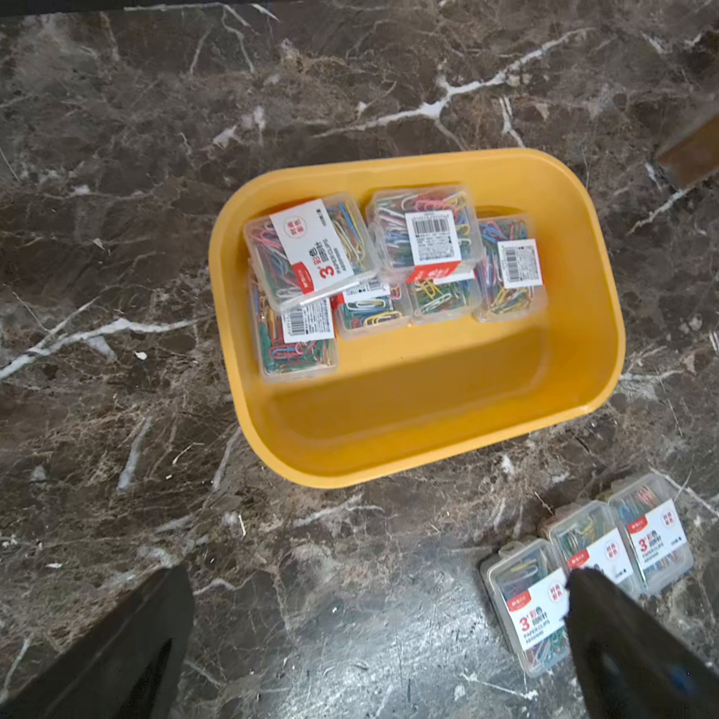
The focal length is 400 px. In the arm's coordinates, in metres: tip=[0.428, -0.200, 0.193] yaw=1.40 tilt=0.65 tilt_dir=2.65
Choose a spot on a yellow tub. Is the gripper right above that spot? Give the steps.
Yellow tub: at (435, 390)
Spot straight below the gripper: (313, 481)
Gap right in the picture ≈ 0.086 m
Gap up in the picture ≈ 0.058 m
Picture right, in the arm's axes = (cos(yaw), sin(yaw)) = (cos(1.40), sin(1.40)) = (0.170, 0.985)
Picture up, in the arm's axes = (-sin(yaw), cos(yaw)) = (-0.985, 0.170)
Move = gap right · picture right + gap up · picture up = 0.086 · (0.170, 0.985) + 0.058 · (-0.985, 0.170) = (-0.043, 0.095) m
Goal = tip + move = (0.428, -0.200) + (-0.043, 0.095) = (0.385, -0.105) m
Length of the move = √((-0.043)² + 0.095²) = 0.104 m
Lined up (within 0.02 m)? 0.104 ≥ 0.02, so no
